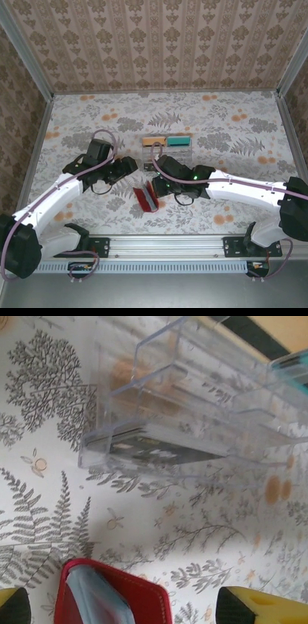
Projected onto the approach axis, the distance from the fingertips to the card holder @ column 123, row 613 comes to 46 mm.
